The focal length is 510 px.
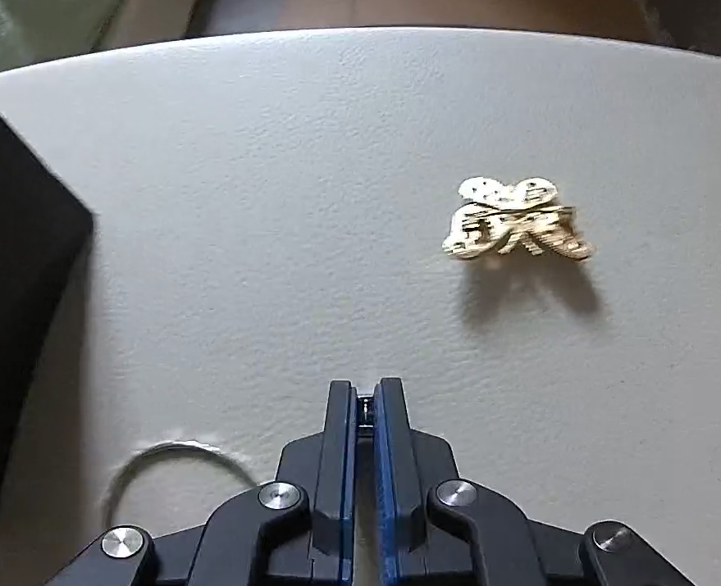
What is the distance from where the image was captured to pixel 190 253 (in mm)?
145

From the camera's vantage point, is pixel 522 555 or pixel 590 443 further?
pixel 590 443

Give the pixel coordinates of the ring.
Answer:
(168, 464)

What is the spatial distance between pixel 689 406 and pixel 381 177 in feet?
0.38

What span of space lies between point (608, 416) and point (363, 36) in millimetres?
151

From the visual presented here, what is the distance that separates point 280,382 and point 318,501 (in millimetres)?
53

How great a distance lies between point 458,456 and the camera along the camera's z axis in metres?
0.12

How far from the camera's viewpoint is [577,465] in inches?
4.75

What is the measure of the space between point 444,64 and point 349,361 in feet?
0.35

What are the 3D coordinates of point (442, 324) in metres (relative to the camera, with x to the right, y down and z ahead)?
(0.022, 0.009, 0.135)

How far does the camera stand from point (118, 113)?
0.16m

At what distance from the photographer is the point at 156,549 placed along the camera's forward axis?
7.2cm

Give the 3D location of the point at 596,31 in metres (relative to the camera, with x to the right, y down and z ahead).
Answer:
(0.416, -0.453, 0.730)

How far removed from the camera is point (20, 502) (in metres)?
0.12

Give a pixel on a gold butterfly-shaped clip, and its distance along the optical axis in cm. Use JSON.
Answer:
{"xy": [517, 222], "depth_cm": 13.7}

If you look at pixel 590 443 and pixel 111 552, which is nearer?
pixel 111 552

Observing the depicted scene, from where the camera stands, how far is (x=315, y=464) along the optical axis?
0.312ft

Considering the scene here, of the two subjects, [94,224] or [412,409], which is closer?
[412,409]

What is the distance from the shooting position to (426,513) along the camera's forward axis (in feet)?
0.27
